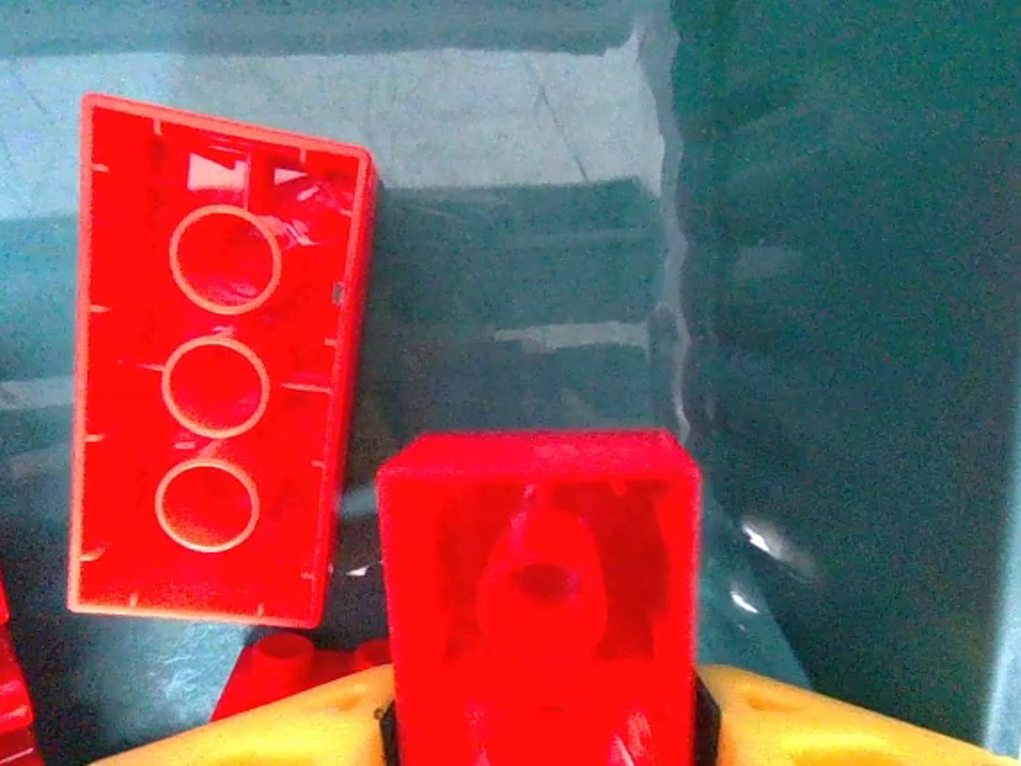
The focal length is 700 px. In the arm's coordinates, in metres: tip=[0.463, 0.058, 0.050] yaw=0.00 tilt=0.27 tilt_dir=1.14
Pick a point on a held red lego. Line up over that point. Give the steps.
Held red lego: pixel (537, 570)
Where the gripper would land: (555, 699)
Gap right in the image: about -0.003 m
Gap up in the image: about 0.024 m
Image right, in the arm's axes = (cos(yaw), sin(yaw)) = (cos(0.00), sin(0.00)) = (1.000, 0.000)
Image up, in the arm's axes = (-sin(yaw), cos(yaw)) = (0.000, 1.000)
Move = gap right * image right + gap up * image up = -0.003 * (1.000, 0.000) + 0.024 * (0.000, 1.000) = (-0.003, 0.024) m
New position = tip + move = (0.463, 0.058) + (-0.003, 0.024) = (0.460, 0.082) m
Length of the move = sqrt((-0.003)^2 + 0.024^2) = 0.024 m
Lined up already (within 0.02 m)? 0.024 >= 0.02, so no
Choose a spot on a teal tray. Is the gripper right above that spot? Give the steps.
Teal tray: pixel (836, 268)
Where the gripper would land: (555, 699)
Gap right in the image: about 0.036 m
Gap up in the image: about 0.056 m
Image right, in the arm's axes = (cos(yaw), sin(yaw)) = (cos(0.00), sin(0.00)) = (1.000, 0.000)
Image up, in the arm's axes = (-sin(yaw), cos(yaw)) = (0.000, 1.000)
Move = gap right * image right + gap up * image up = 0.036 * (1.000, 0.000) + 0.056 * (0.000, 1.000) = (0.036, 0.056) m
New position = tip + move = (0.463, 0.058) + (0.036, 0.056) = (0.499, 0.114) m
Length of the move = sqrt(0.036^2 + 0.056^2) = 0.067 m
Lined up (within 0.02 m)? 0.067 >= 0.02, so no
